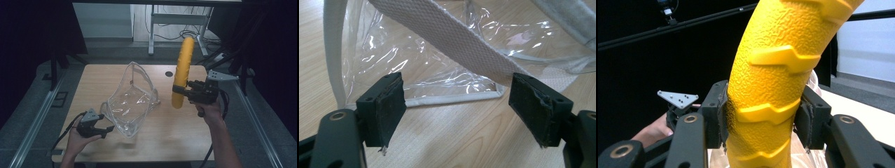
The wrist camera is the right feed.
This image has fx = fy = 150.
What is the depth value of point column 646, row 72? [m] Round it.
1.08 m
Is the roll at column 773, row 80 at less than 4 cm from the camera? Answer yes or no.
no
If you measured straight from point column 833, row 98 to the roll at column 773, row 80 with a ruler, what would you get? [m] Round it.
0.57 m
